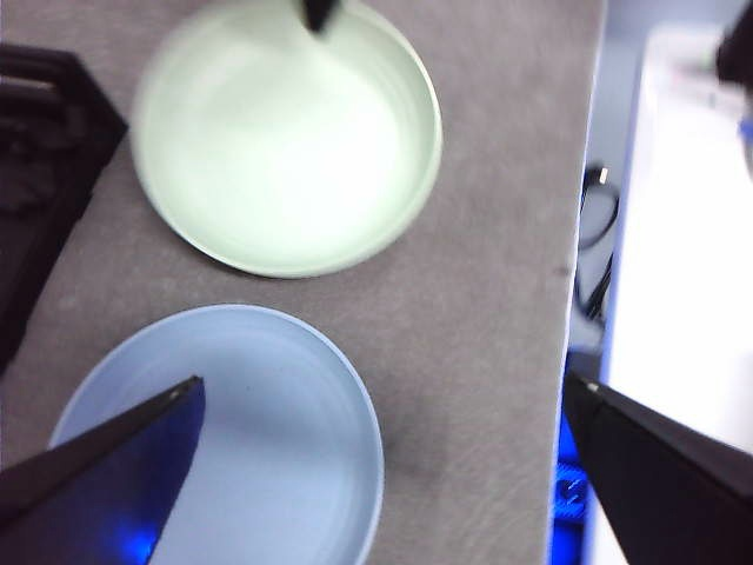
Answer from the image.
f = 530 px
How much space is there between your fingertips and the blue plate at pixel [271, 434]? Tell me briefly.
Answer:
Something like 22.1cm.
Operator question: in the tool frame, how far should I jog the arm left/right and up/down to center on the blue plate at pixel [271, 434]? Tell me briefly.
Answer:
You'd move 7.1cm left and 13.2cm down.
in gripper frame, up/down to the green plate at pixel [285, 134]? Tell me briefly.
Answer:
Nudge it 3.4cm up.
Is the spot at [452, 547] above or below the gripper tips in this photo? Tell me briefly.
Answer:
In the photo, the spot at [452, 547] is below the gripper tips.
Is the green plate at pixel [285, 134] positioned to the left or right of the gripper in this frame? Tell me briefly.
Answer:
Hmm, left.
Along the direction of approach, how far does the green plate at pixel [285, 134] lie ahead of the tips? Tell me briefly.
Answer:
32.4cm in the pointing direction.
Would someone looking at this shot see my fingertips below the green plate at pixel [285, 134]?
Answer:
Yes.
